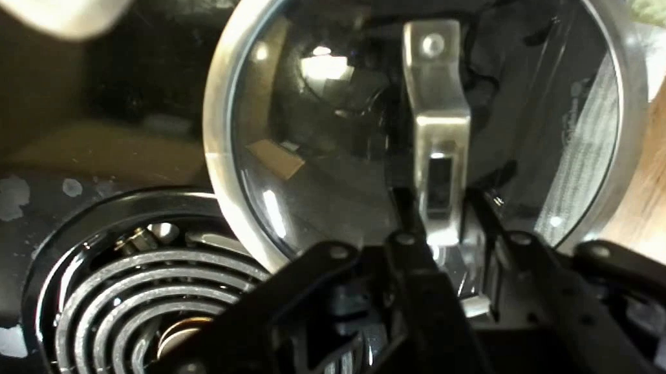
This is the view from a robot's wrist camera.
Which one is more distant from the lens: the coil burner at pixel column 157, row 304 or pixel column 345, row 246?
The coil burner at pixel column 157, row 304, it's more distant.
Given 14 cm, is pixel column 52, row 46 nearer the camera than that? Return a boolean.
False
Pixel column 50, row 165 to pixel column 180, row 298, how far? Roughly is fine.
About 11 cm apart.
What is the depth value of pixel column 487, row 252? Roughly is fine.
The depth is 14 cm.
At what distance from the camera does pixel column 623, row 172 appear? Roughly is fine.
Roughly 19 cm.
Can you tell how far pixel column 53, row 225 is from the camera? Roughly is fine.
It's roughly 29 cm from the lens.
